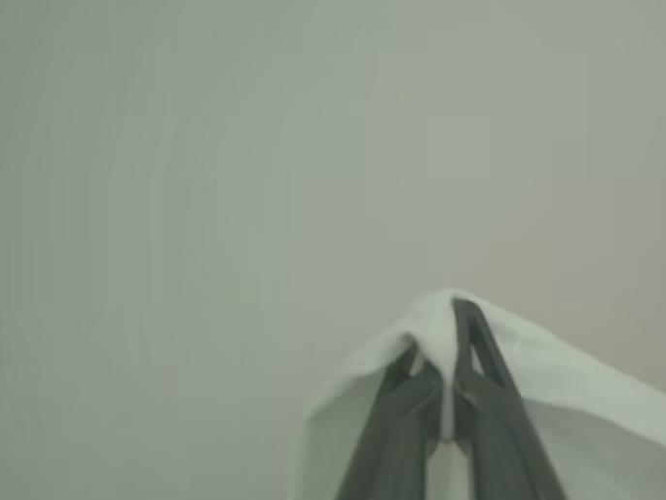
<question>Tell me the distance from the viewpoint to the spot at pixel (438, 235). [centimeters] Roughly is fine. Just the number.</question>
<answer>33</answer>
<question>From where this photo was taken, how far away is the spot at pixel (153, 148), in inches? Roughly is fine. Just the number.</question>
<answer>12</answer>
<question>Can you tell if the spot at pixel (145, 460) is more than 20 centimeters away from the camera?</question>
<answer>yes</answer>
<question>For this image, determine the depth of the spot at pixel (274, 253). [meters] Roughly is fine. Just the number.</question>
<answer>0.31</answer>
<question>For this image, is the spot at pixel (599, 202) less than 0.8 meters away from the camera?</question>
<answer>yes</answer>
